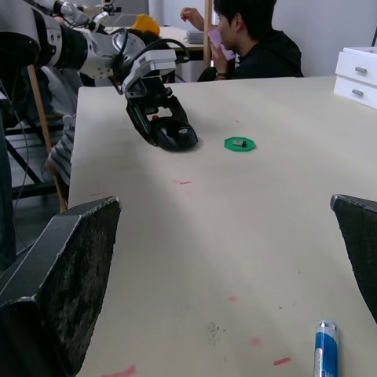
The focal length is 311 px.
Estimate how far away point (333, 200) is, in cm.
10.4
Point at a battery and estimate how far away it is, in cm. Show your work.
Pixel: (323, 345)
Edges: (315, 348), (338, 348)
Size in the image = 338 - 315 = 23 px
True size ≈ 1.5 cm
Distance from the camera = focal length * true size / size in the image = 311 * 1.5 / 23 = 20.3 cm
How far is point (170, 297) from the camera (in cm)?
22.6
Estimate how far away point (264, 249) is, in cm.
27.3
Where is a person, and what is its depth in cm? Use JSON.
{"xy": [252, 43], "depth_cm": 113.1}
